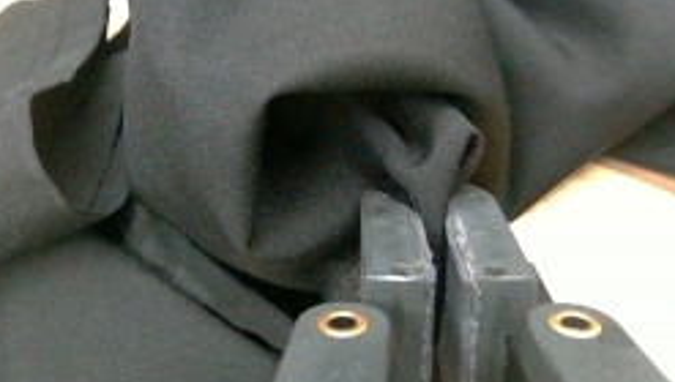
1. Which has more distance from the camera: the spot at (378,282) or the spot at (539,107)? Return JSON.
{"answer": "spot at (539,107)"}
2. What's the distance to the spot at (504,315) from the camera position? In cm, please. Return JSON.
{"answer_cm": 7.5}
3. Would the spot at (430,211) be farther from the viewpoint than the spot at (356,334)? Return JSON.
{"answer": true}
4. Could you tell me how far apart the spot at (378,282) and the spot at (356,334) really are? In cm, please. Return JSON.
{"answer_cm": 1.0}
